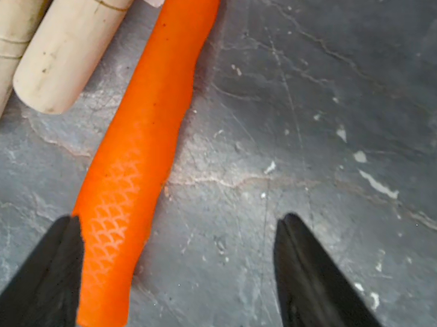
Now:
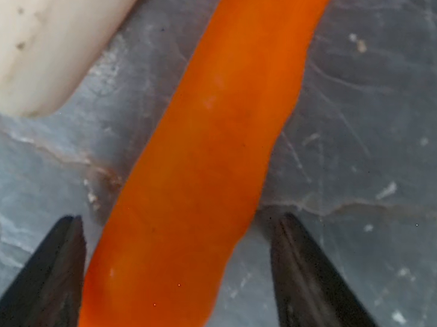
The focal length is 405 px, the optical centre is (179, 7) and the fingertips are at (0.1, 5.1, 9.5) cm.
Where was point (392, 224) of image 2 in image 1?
[277, 192]
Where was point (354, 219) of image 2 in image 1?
[253, 189]
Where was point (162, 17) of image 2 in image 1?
[126, 60]
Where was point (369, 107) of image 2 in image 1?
[250, 111]
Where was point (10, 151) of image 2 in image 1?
[43, 149]
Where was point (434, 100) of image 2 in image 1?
[287, 104]
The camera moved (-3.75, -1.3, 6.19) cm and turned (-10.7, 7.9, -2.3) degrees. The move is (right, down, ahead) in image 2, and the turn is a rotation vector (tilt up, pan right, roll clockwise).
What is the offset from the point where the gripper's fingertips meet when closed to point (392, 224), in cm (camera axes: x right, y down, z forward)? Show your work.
In image 1: (277, 192)
Lens distortion: small
With the camera's turn undone = (277, 192) rotated by (10.7, -7.9, 2.3) degrees = (210, 106)
Shift in x = 210 - 392 = -182 px
Pixels from centre = 210 - 179 = 31 px
Depth = (focal length · move right - pixels from centre · move ahead) / shift = (405 · (-3.75) - 31 · 6.19) / (-182) = (-1518.75 - 191.89) / (-182) = -1710.64 / (-182) = 9.4 cm
Right of the camera ≈ 5.0 cm
Down from the camera ≈ 4.7 cm
From the fingertips = (right, down, depth) - fingertips = (5.0, 4.7, 9.4) - (0.1, 5.1, 9.5) = (4.9, -0.4, -0.1) cm
If I closed now, would that point be between the fingertips? maybe
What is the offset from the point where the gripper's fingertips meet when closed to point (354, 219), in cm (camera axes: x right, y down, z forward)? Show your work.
In image 1: (253, 189)
Lens distortion: small
With the camera's turn undone = (253, 189) rotated by (10.7, -7.9, 2.3) degrees = (188, 104)
Shift in x = 188 - 354 = -166 px
Pixels from centre = 188 - 179 = 9 px
Depth = (focal length · move right - pixels from centre · move ahead) / shift = (405 · (-3.75) - 9 · 6.19) / (-166) = (-1518.75 - 55.71) / (-166) = -1574.46 / (-166) = 9.5 cm
Right of the camera ≈ 4.1 cm
Down from the camera ≈ 4.7 cm
From the fingertips = (right, down, depth) - fingertips = (4.1, 4.7, 9.5) - (0.1, 5.1, 9.5) = (4.0, -0.4, 0.0) cm
If I closed now, would that point be between the fingertips? maybe
